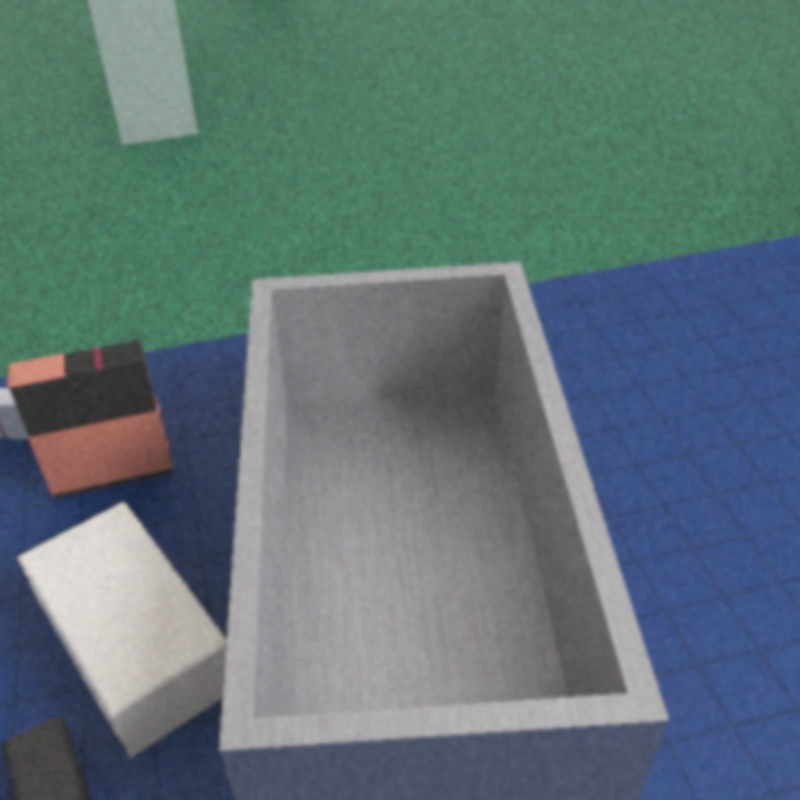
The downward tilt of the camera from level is 42 deg.
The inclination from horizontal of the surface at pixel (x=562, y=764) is 90 deg.
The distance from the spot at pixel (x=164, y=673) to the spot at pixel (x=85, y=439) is 10.7 centimetres.
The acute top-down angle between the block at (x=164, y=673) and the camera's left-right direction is 51 deg.
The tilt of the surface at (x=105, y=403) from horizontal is 90 deg.
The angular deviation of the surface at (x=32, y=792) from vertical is 89 deg.
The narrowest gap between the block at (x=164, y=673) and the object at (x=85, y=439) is 3.3 centimetres.
